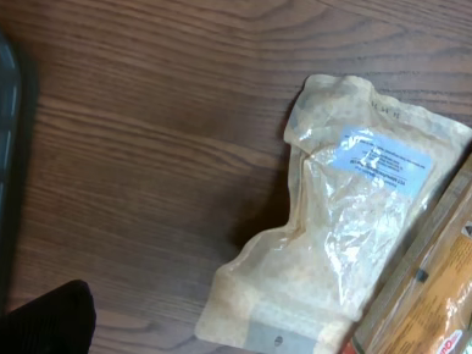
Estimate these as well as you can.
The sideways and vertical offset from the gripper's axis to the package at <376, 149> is 5.8 cm right and 4.2 cm down.
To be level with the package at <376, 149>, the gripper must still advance 18.9 cm.
